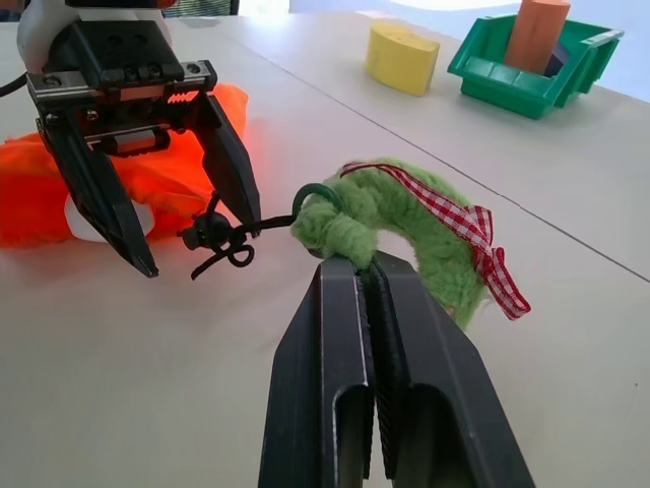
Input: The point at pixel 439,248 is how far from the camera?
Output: 11.5 centimetres
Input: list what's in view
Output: Two grippers, a fuzzy green item with a checked ribbon, a black cord with a stopper, an orange cloth, a yellow block and a green bin with a block in it, all on or over a white table.
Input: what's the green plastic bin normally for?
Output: holding small parts or items
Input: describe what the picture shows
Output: A gripper holds a fuzzy green item with a ribbon over a white table, while a second gripper is near a black cord attached to it, with an orange cloth, a yellow block and a green bin behind.
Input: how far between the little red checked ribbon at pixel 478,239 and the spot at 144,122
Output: 16.0 centimetres
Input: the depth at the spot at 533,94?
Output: 41.3 centimetres
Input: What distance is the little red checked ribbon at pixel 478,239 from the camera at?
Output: 10.9 centimetres
